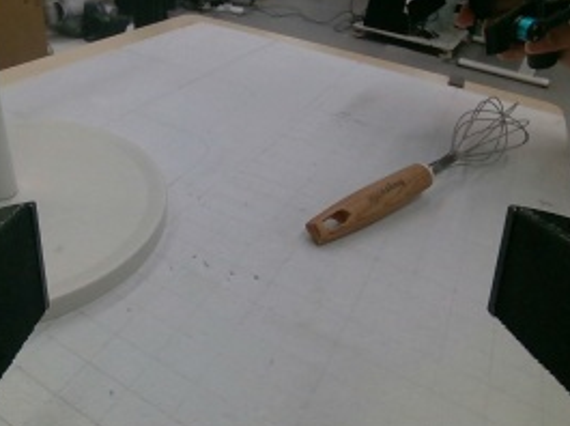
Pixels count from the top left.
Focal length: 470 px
depth order the light wooden handle vs the whisk - farther = whisk
